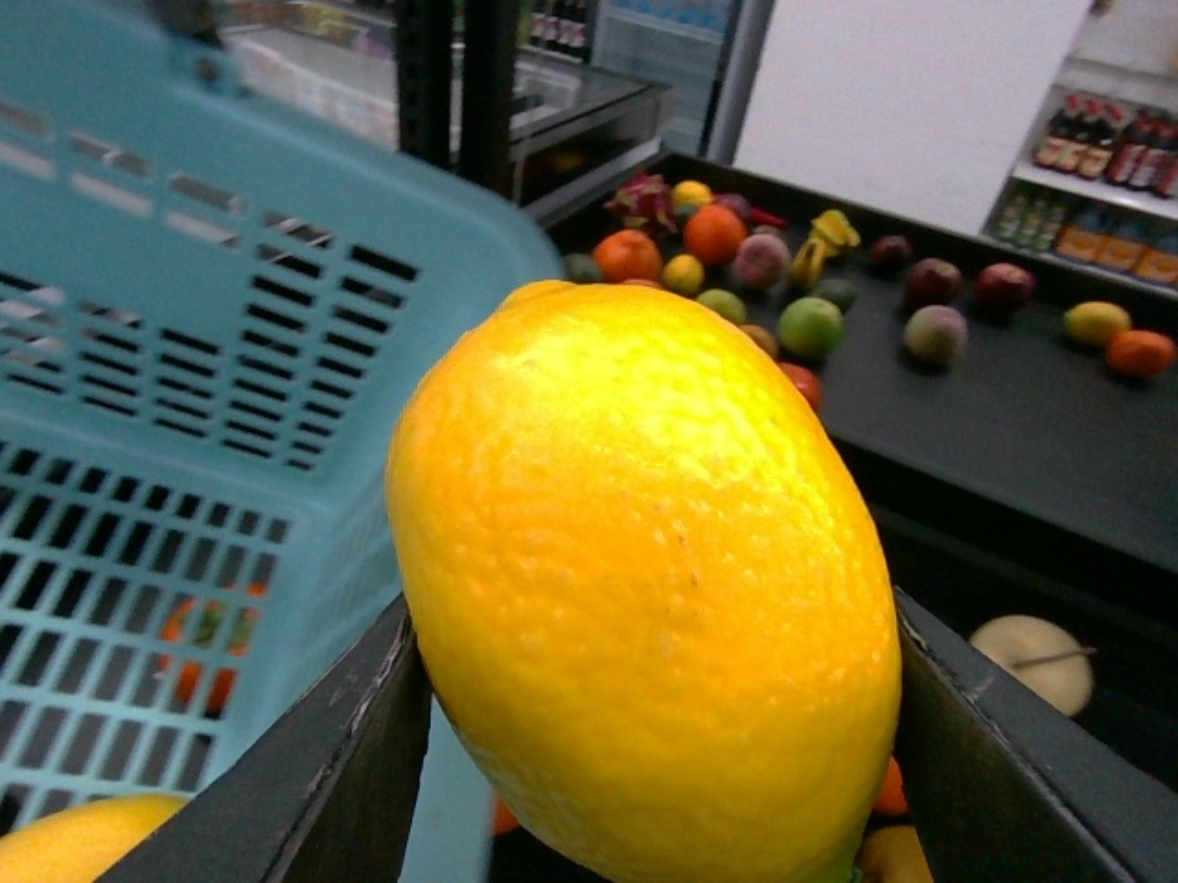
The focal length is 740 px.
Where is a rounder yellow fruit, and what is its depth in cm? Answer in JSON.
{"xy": [648, 589], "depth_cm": 7.2}
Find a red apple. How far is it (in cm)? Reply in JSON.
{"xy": [934, 280], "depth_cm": 106.4}
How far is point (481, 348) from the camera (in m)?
0.084
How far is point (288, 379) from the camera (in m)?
0.319
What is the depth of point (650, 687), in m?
0.071
